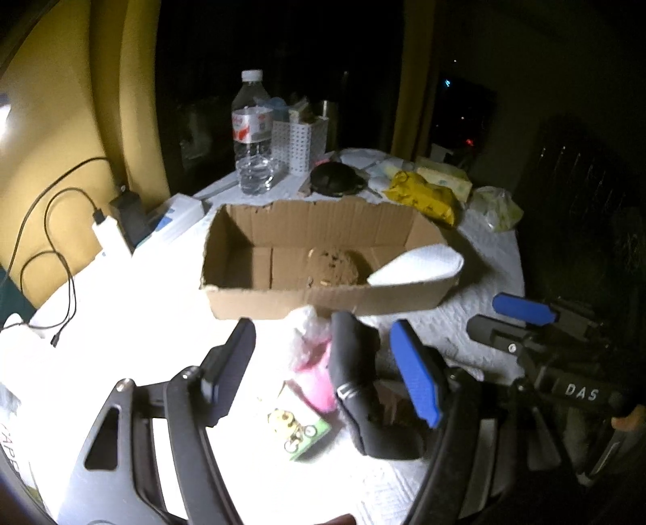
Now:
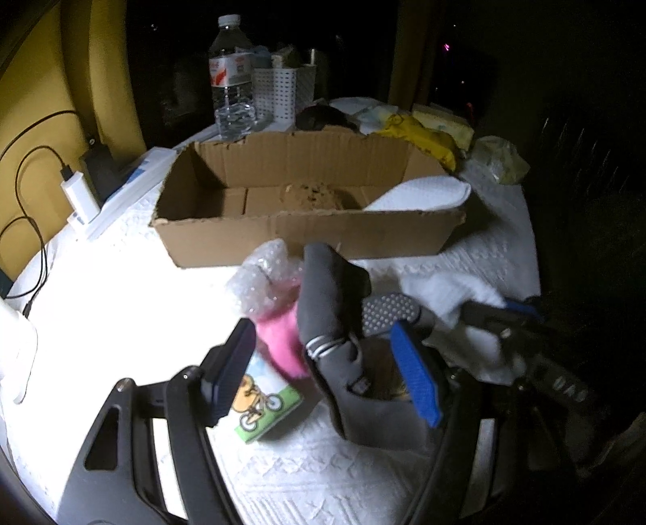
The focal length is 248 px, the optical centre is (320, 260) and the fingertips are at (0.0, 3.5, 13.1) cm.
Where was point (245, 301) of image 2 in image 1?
[287, 357]
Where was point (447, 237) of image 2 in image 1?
[443, 294]
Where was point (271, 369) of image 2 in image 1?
[306, 405]
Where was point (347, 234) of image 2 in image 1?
[362, 300]
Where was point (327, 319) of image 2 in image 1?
[352, 370]
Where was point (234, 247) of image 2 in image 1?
[271, 308]
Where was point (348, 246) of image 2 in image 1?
[362, 308]
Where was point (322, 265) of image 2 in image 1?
[347, 329]
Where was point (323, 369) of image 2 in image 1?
[349, 406]
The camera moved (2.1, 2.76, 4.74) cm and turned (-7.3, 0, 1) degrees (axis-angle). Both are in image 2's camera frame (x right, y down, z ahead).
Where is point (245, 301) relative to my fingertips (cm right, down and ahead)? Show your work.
Match in image 1: (287, 357)
Lens distortion: small
With the camera's turn undone = (287, 357) rotated by (7.3, 0, -1) degrees = (290, 323)
Disparity in x = 290 − 245 = 45 px
Pixels from centre = 290 − 320 = -30 px
Depth = (focal length × move right − pixels from centre × move ahead) ÷ disparity = (248 × 2.1 − (-30) × 4.74) ÷ 45 = (520.8 − (-142.2)) ÷ 45 = 663 ÷ 45 = 14.7 cm
Right of the camera ≈ -4.7 cm
Down from the camera ≈ 2.6 cm
From the fingertips = (right, down, depth) − fingertips = (-4.7, 2.6, 14.7) − (0.0, 3.5, 13.1) = (-4.7, -0.9, 1.6) cm
Is that point where the fingertips would close? no
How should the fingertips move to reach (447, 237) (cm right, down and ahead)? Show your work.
Match in image 1: (443, 294)
Lens distortion: too large to triangulate
Depth by eye ≈ 21.2 cm
Right of the camera ≈ 11.9 cm
Down from the camera ≈ -2.2 cm
From the fingertips = (right, down, depth) − fingertips = (11.9, -2.2, 21.2) − (0.0, 3.5, 13.1) = (11.9, -5.7, 8.1) cm
Is that point where the fingertips would close? no
